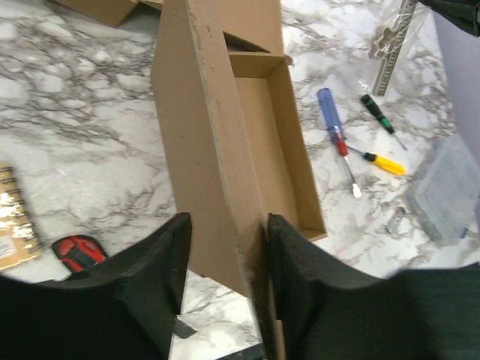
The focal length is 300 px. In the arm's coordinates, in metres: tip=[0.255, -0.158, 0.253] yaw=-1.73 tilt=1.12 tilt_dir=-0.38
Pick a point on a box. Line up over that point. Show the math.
Box: pixel (238, 163)
Where the gripper would land: (229, 220)
Gap right in the image: about -0.003 m
Gap up in the image: about 0.026 m
Image right, in the arm's axes = (cos(yaw), sin(yaw)) = (cos(-1.73), sin(-1.73)) = (-0.159, -0.987)
Image up, in the arm's axes = (-sin(yaw), cos(yaw)) = (0.987, -0.159)
Move = gap right * image right + gap up * image up = -0.003 * (-0.159, -0.987) + 0.026 * (0.987, -0.159) = (0.026, -0.001) m
Target = tip + move = (0.255, -0.158) + (0.026, -0.001) = (0.281, -0.159) m
Distance to move = sqrt(0.026^2 + (-0.001)^2) = 0.026 m
Lined up before moving (within 0.02 m)? 0.026 >= 0.02, so no
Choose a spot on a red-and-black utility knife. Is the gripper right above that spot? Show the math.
Red-and-black utility knife: pixel (79, 251)
Where the gripper would land: (229, 220)
Gap right in the image: about -0.081 m
Gap up in the image: about -0.020 m
Image right, in the arm's axes = (cos(yaw), sin(yaw)) = (cos(-1.73), sin(-1.73)) = (-0.159, -0.987)
Image up, in the arm's axes = (-sin(yaw), cos(yaw)) = (0.987, -0.159)
Move = gap right * image right + gap up * image up = -0.081 * (-0.159, -0.987) + (-0.020) * (0.987, -0.159) = (-0.007, 0.083) m
Target = tip + move = (0.255, -0.158) + (-0.007, 0.083) = (0.248, -0.075) m
Distance to move = sqrt((-0.007)^2 + 0.083^2) = 0.083 m
Lined up (within 0.02 m)? 0.083 >= 0.02, so no
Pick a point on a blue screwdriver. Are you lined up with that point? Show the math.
Blue screwdriver: pixel (325, 99)
Where the gripper would land: (229, 220)
Gap right in the image: about 0.268 m
Gap up in the image: about 0.230 m
Image right, in the arm's axes = (cos(yaw), sin(yaw)) = (cos(-1.73), sin(-1.73)) = (-0.159, -0.987)
Image up, in the arm's axes = (-sin(yaw), cos(yaw)) = (0.987, -0.159)
Move = gap right * image right + gap up * image up = 0.268 * (-0.159, -0.987) + 0.230 * (0.987, -0.159) = (0.184, -0.301) m
Target = tip + move = (0.255, -0.158) + (0.184, -0.301) = (0.439, -0.459) m
Distance to move = sqrt(0.184^2 + (-0.301)^2) = 0.353 m
Lined up (within 0.02 m)? 0.353 >= 0.02, so no
